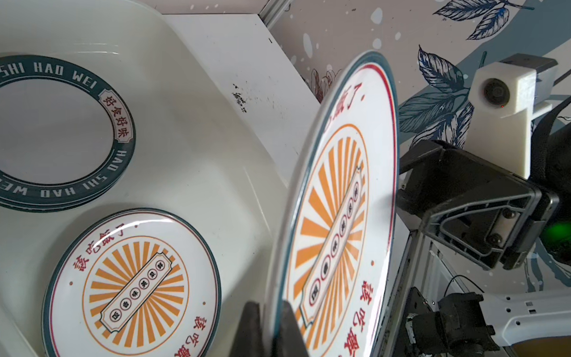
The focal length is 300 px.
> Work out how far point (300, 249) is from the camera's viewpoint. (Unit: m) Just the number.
0.128
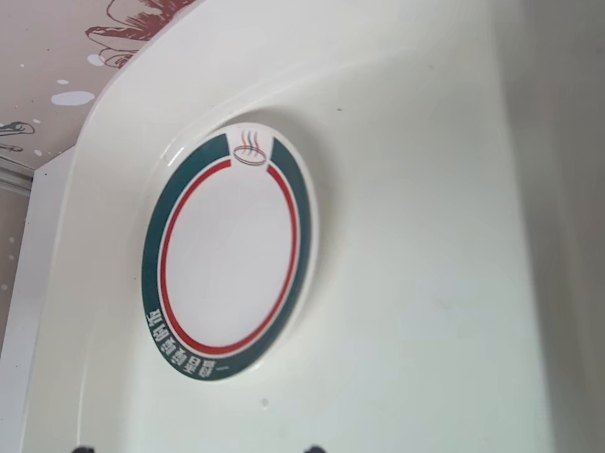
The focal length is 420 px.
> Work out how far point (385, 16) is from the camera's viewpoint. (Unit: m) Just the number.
0.244
